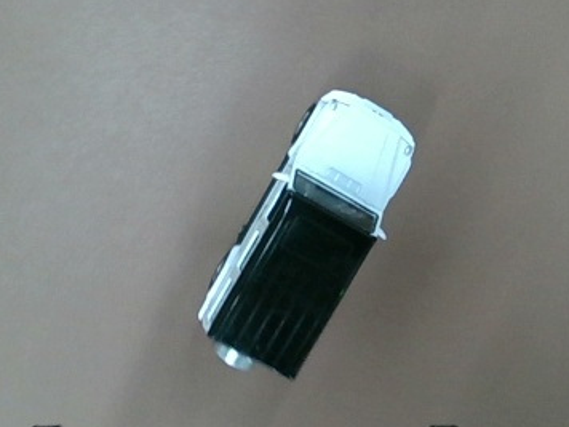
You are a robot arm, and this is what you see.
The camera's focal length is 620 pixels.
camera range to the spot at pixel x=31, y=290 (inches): 11.5
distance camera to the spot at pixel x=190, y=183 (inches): 11.5
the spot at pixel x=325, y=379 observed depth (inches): 12.2
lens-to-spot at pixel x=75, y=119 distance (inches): 11.2
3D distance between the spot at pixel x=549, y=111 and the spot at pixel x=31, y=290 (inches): 10.4
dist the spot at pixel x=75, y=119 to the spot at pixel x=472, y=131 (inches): 7.4
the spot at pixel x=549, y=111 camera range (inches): 11.9
